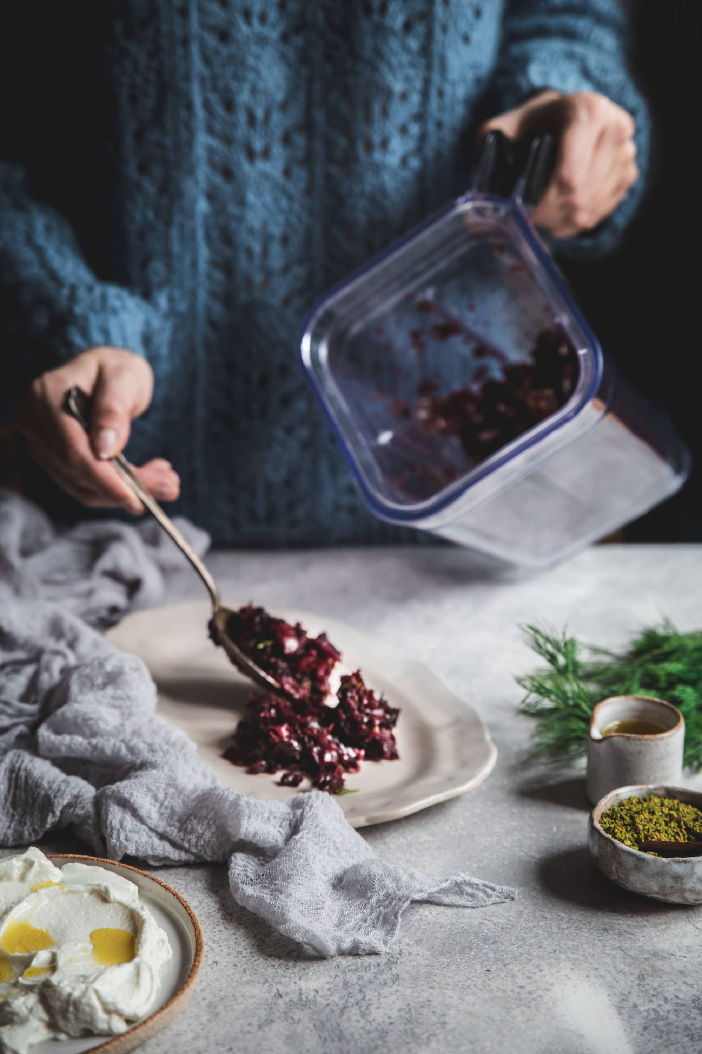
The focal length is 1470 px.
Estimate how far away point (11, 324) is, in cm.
97.1
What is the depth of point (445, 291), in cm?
94.1
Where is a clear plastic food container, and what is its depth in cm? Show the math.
Position in the image: (483, 350)
Opposite edges: (363, 268), (616, 527)
Size in pixels = sqrt((616 - 363)**2 + (527 - 268)**2) = 362 px
Physical size ~ 23.0 cm
Distance = focal length * physical size / size in pixels = 1470 * 23.0 / 362 = 93.4 cm
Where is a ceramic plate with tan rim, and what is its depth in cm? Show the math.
Position in the image: (224, 696)
Opposite edges: (107, 636), (489, 768)
Size in pixels = sqrt((489 - 107)**2 + (768 - 636)**2) = 404 px
Physical size ~ 23.1 cm
Distance = focal length * physical size / size in pixels = 1470 * 23.1 / 404 = 84.1 cm
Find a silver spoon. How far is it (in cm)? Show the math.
Position in the image: (170, 527)
Opposite edges: (71, 388), (283, 694)
Size in pixels = sqrt((283 - 71)**2 + (694 - 388)**2) = 372 px
Physical size ~ 21.9 cm
Distance = focal length * physical size / size in pixels = 1470 * 21.9 / 372 = 86.5 cm
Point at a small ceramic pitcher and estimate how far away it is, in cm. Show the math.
Position in the image: (634, 747)
Opposite edges: (587, 779), (679, 711)
Size in pixels = sqrt((679 - 587)**2 + (779 - 711)**2) = 114 px
Physical size ~ 5.7 cm
Distance = focal length * physical size / size in pixels = 1470 * 5.7 / 114 = 73.5 cm
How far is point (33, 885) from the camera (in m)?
0.645
